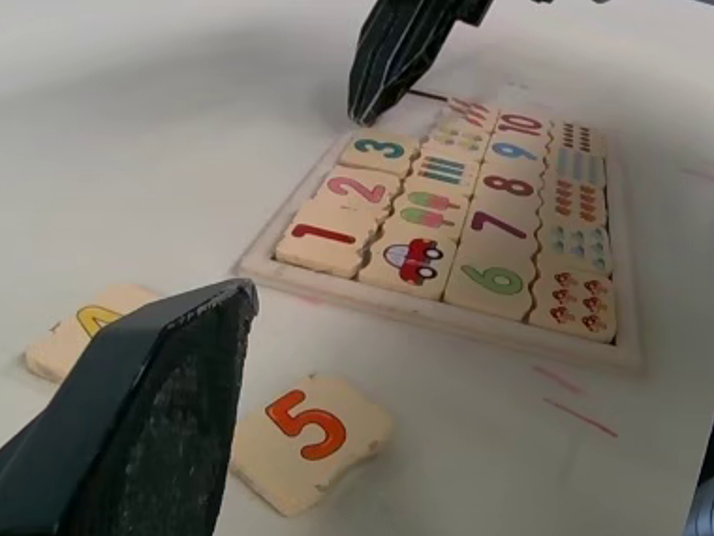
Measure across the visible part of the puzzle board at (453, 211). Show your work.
Real size ≈ 12.6 cm
Edge pixels: (308, 174), (630, 257)
Size in pixels = √((630 − 308)² + (257 − 174)²) = 333 px
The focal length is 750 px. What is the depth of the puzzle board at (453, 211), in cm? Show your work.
Depth = focal length × real size ÷ size in pixels = 750 × 12.6 ÷ 333 = 28.4 cm
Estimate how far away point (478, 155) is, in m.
0.329
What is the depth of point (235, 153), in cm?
29.6
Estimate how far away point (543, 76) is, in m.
0.464
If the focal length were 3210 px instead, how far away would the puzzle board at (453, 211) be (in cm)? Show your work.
Depth = focal length × real size ÷ size in pixels = 3210 × 12.6 ÷ 333 = 121.5 cm
